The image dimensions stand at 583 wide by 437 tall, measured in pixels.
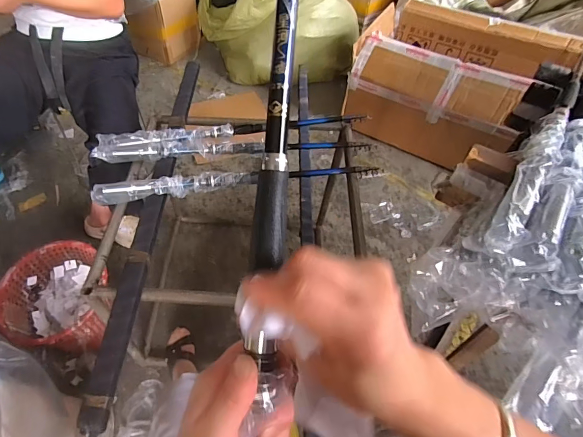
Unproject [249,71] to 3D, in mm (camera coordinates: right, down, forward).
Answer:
(-212, -720, 1750)

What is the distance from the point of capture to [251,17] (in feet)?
5.199

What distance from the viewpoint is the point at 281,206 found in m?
0.241

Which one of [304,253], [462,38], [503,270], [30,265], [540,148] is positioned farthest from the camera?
[462,38]

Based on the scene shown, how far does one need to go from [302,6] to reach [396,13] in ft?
1.487

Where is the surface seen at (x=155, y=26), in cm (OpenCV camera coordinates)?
(-67.7, -95.4, 169.5)

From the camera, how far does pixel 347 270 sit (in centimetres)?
21.6

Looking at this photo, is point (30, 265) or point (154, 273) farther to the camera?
point (154, 273)

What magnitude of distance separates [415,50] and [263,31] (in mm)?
692

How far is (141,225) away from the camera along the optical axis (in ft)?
2.357

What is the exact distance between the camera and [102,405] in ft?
1.723

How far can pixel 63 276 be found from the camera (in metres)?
0.975

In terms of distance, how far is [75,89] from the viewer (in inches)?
38.80

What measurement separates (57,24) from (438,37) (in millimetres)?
1485

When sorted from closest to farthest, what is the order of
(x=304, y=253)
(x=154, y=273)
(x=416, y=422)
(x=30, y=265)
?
(x=304, y=253), (x=416, y=422), (x=30, y=265), (x=154, y=273)

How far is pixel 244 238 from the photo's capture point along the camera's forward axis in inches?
51.73

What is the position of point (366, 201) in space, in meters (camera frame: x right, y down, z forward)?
(0.272, -0.072, 1.460)

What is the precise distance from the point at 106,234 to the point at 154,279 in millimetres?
504

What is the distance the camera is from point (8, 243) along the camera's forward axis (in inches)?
47.02

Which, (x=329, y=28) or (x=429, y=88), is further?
(x=329, y=28)

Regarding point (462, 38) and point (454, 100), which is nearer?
point (454, 100)

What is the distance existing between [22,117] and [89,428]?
2.989ft

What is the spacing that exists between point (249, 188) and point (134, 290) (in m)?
0.846
